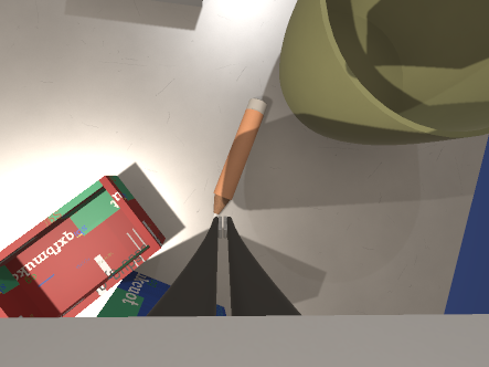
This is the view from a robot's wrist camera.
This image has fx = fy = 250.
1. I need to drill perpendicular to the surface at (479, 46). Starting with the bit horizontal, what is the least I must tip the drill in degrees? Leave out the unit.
4
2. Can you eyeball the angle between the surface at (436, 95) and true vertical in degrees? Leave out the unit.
9
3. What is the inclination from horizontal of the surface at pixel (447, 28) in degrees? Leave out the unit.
82
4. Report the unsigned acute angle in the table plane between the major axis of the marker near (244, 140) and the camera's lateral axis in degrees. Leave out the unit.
69
